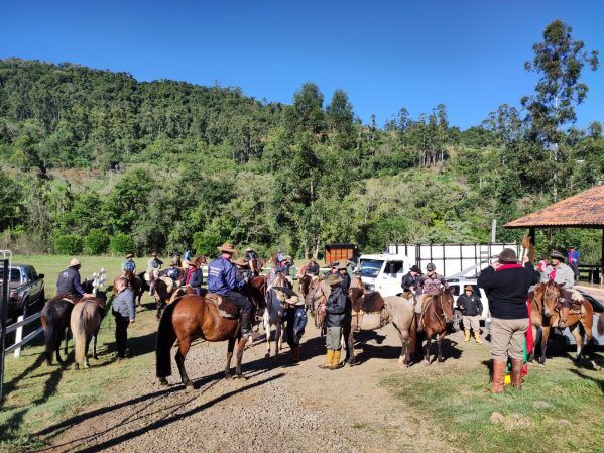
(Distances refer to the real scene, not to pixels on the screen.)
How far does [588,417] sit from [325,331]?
5.79 meters

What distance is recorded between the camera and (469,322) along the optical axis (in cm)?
1089

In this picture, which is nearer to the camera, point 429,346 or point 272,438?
point 272,438

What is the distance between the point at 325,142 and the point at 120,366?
56342 mm

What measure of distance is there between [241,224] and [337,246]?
50.4 ft

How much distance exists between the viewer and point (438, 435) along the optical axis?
5.42 metres

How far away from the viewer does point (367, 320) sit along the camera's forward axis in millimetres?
8881

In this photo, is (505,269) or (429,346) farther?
(429,346)

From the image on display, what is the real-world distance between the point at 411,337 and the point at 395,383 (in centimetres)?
143

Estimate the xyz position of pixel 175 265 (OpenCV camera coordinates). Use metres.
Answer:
(-4.58, 1.43, 15.72)

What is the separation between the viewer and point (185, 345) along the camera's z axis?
7.09 metres

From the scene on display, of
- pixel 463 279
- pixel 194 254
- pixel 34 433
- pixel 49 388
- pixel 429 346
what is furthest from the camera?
pixel 194 254

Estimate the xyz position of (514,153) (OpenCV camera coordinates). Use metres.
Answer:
(20.80, -7.10, 42.29)

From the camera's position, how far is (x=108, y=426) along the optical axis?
18.6 feet

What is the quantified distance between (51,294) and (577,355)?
18551 mm

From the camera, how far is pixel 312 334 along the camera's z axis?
11.7 m

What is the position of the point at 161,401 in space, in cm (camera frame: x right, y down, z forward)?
(-215, 267, 663)

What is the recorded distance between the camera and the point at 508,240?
106ft

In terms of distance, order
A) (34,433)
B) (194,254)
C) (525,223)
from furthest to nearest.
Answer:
(194,254)
(525,223)
(34,433)

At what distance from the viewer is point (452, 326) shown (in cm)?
878

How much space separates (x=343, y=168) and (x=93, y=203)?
81.0 feet

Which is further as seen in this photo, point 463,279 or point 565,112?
point 565,112

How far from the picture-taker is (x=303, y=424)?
585 cm
